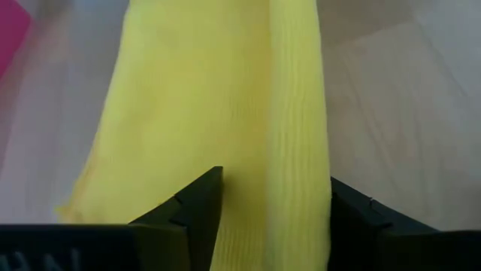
In the camera picture, the jaws need to travel toward the yellow towel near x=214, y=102 by going up.
The estimated depth of the yellow towel from the camera is 14.0 cm.
Compared with the fingertips, the yellow towel sits off to the side by 2.6 cm left.
